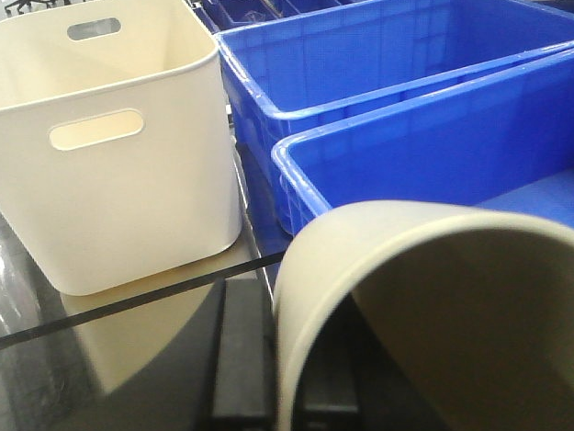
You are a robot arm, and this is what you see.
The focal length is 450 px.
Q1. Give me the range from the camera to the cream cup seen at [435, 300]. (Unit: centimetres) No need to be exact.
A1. 15cm

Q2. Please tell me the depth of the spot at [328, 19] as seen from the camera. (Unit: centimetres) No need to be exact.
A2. 71cm

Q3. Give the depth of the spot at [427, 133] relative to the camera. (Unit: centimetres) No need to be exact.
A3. 45cm

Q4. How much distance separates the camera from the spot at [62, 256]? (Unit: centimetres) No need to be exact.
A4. 46cm

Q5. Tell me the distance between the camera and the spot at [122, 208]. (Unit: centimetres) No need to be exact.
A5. 45cm

